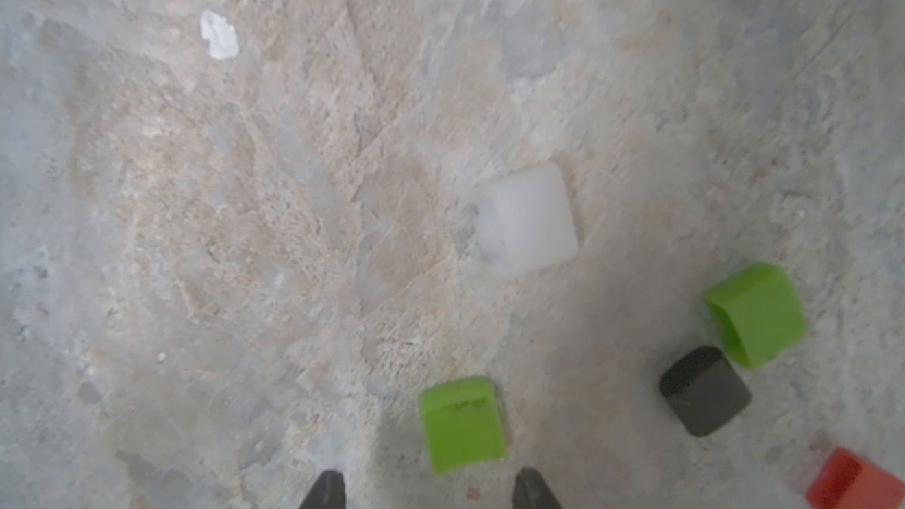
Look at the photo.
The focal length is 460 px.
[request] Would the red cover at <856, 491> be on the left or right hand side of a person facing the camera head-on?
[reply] Left
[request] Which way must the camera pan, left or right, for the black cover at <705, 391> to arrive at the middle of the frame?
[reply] Right
